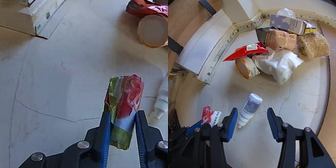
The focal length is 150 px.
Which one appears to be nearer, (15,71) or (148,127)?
(148,127)

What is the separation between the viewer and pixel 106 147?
0.262 feet

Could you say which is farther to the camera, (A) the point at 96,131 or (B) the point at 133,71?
(B) the point at 133,71

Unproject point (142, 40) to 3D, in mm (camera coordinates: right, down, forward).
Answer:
(84, -63, 205)

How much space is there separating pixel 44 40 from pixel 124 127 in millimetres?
157

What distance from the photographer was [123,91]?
0.117 metres

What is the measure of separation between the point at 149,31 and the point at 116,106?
13.7cm

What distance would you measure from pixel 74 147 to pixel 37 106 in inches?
4.07

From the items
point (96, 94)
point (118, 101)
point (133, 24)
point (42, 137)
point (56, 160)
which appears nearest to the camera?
point (56, 160)

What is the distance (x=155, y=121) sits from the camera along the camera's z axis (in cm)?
16.9

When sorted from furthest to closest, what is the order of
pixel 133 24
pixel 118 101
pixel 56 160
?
pixel 133 24
pixel 118 101
pixel 56 160

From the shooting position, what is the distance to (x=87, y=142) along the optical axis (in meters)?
0.081

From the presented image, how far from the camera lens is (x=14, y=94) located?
172 mm

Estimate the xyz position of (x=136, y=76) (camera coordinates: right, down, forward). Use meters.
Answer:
(0.043, -0.006, 0.121)

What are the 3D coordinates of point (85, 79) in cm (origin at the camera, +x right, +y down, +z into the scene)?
(0.2, -0.5, 18.5)

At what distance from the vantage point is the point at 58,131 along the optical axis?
161 mm

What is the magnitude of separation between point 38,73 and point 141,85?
0.404ft

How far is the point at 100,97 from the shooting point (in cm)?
17.7

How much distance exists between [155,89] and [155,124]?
47 millimetres

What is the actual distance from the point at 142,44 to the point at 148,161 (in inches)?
7.36

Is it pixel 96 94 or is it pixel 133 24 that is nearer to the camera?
pixel 96 94

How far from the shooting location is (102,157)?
71 mm

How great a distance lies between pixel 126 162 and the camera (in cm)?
15.0
